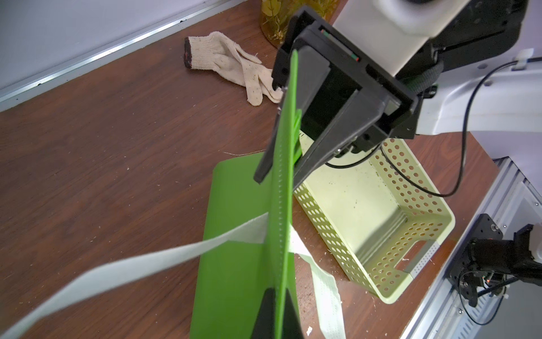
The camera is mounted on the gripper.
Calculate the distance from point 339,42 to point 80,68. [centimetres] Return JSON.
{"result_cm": 43.9}
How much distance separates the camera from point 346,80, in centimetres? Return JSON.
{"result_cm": 12.4}
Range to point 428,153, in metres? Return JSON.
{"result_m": 0.475}
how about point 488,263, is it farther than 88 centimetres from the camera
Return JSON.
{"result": false}
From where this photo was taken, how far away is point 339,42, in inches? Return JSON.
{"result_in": 5.0}
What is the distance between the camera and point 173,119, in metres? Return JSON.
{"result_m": 0.345}
